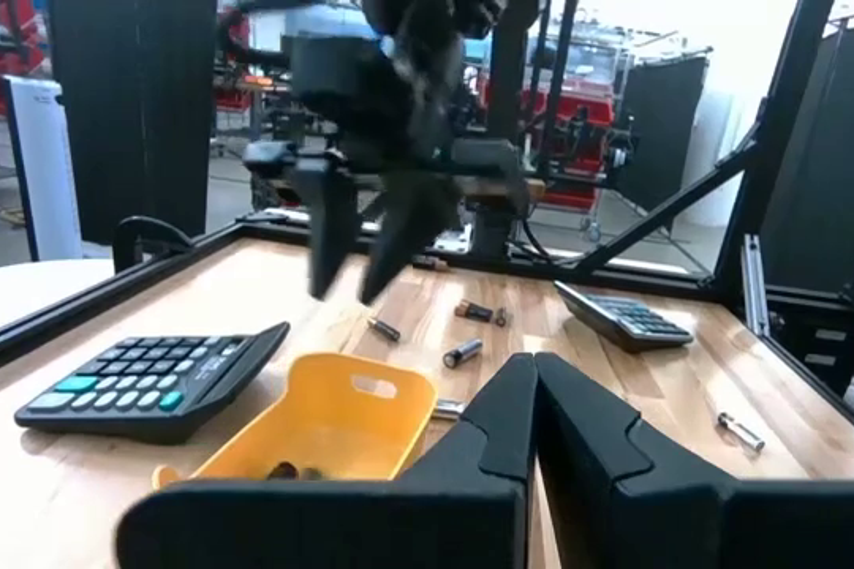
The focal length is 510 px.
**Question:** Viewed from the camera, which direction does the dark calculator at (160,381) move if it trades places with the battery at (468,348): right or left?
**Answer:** Right.

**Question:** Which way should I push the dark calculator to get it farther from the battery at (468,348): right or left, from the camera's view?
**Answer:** Left.

